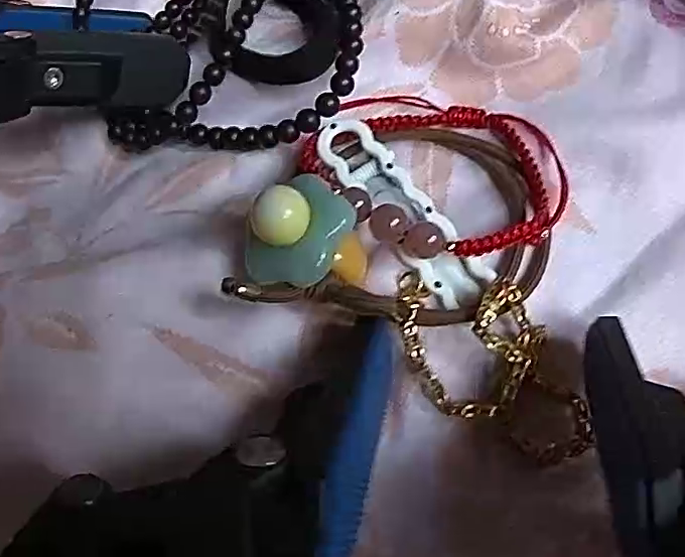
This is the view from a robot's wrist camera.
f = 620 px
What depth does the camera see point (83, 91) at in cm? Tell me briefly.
I'd say 13.0 cm.

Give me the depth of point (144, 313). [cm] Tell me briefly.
I'd estimate 12.1 cm.

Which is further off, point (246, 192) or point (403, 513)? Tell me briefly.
Point (246, 192) is more distant.

